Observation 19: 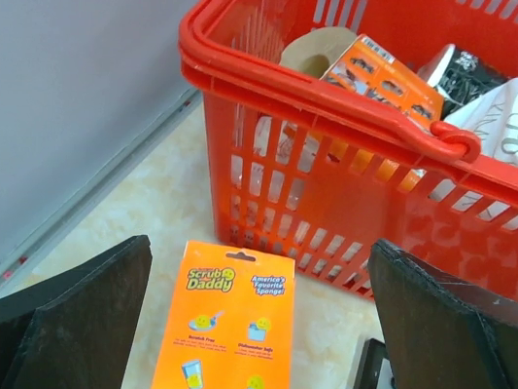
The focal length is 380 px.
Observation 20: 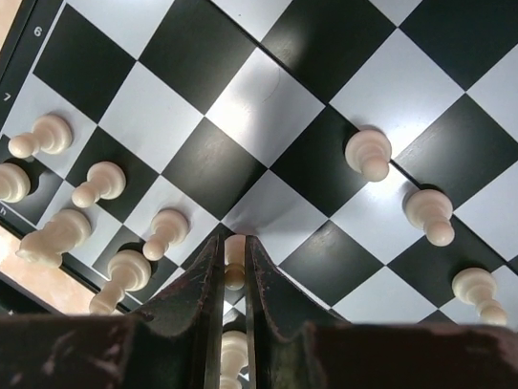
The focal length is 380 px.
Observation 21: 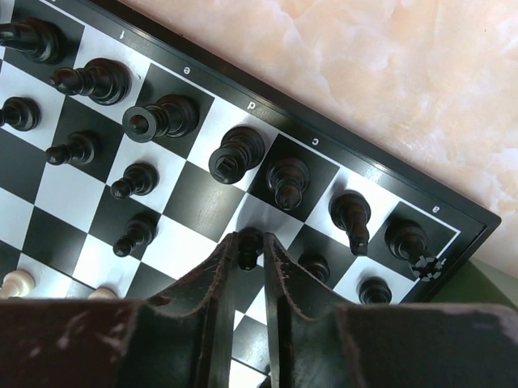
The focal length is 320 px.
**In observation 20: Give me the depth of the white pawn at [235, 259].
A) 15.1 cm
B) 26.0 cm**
A) 15.1 cm

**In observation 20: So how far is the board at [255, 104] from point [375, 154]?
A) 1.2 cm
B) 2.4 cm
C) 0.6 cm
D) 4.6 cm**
D) 4.6 cm

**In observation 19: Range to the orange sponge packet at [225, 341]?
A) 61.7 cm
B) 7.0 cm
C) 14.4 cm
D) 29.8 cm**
D) 29.8 cm

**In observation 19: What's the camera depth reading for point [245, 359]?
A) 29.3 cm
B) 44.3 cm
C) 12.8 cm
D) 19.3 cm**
A) 29.3 cm

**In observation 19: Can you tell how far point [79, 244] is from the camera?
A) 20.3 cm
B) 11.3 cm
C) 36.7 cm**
C) 36.7 cm

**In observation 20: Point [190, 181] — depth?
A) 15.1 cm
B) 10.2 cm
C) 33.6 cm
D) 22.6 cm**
A) 15.1 cm

